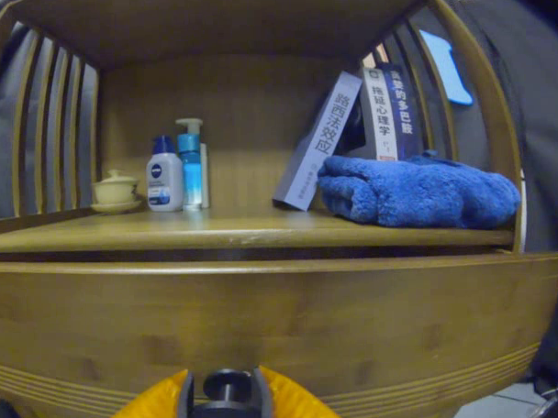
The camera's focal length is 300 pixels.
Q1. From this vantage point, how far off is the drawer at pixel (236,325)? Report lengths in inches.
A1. 5.0 in

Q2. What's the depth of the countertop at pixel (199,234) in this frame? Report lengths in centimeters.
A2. 18.4 cm

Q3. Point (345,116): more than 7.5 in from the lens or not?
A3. yes

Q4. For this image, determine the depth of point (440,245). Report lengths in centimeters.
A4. 21.2 cm

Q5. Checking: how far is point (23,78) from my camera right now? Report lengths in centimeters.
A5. 24.8 cm

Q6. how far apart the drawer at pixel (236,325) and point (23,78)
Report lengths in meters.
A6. 0.424 m

